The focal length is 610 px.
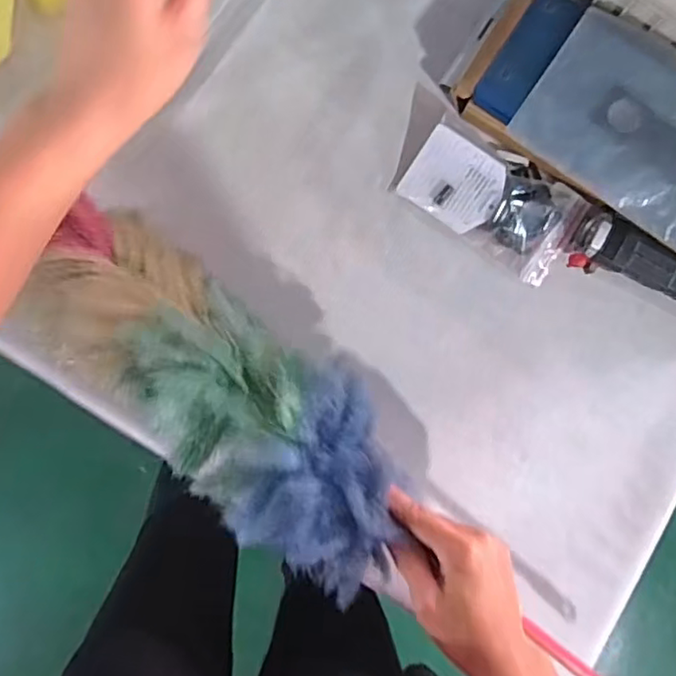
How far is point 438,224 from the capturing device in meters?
0.53

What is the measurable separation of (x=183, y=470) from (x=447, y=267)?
0.869 feet

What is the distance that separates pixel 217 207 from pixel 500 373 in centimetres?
29.1

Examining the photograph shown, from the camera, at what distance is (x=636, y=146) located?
1.489ft

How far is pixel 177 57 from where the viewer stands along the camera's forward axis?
0.944 feet

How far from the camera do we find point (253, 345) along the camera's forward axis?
46.0cm

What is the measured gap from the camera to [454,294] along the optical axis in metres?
0.54

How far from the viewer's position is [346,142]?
1.748 feet

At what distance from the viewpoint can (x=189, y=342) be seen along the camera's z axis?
437 millimetres

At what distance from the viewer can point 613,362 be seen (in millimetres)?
553

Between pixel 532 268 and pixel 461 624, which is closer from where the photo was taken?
pixel 461 624

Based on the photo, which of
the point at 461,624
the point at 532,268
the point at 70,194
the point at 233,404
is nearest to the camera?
the point at 70,194

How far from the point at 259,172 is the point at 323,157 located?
58mm

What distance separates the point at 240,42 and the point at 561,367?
417 mm

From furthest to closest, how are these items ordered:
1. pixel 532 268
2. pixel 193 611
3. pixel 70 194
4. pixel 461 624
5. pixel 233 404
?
1. pixel 193 611
2. pixel 532 268
3. pixel 233 404
4. pixel 461 624
5. pixel 70 194

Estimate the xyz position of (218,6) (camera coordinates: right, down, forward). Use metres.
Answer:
(-0.109, -0.302, 0.515)

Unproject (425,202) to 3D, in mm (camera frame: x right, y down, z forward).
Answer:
(79, -123, 520)

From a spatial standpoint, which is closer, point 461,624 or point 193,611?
point 461,624

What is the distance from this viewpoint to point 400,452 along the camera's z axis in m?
0.54

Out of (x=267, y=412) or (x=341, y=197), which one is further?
(x=341, y=197)

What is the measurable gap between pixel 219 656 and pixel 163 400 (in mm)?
348

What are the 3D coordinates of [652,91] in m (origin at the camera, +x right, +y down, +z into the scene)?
(0.263, -0.204, 0.450)

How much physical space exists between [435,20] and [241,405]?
0.38 m
